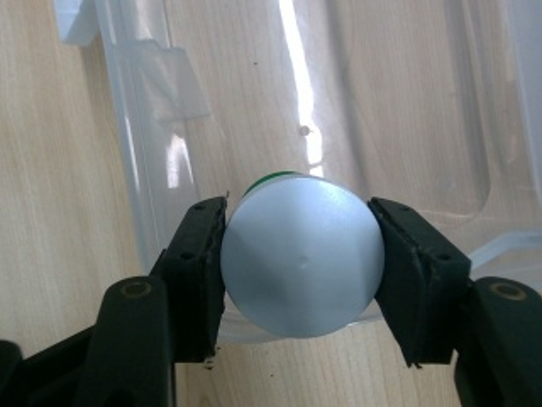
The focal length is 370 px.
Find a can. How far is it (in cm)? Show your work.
Pixel: (300, 262)
Endpoints: (302, 175), (302, 338)
Apparent size = 338 − 175 = 163 px
Real size ≈ 3.9 cm
Depth = focal length × real size ÷ apparent size = 370 × 3.9 ÷ 163 = 8.9 cm
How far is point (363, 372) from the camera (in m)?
0.222
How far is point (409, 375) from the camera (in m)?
0.223
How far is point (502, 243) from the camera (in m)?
0.224
